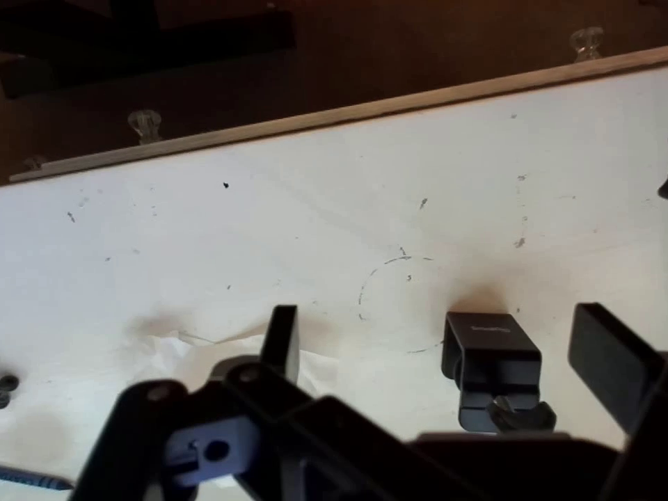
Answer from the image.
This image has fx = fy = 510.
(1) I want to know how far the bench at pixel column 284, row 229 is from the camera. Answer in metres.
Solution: 0.356 m
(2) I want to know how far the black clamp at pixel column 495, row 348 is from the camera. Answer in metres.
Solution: 0.305 m
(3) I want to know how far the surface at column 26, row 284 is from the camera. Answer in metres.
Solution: 0.376 m
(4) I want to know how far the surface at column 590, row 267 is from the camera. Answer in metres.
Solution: 0.354 m
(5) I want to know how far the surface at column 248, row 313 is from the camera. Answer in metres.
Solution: 0.375 m
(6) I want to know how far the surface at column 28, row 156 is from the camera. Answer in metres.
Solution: 1.235 m
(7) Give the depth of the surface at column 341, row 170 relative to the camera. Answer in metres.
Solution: 0.344 m
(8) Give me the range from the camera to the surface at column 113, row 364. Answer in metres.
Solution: 0.391 m
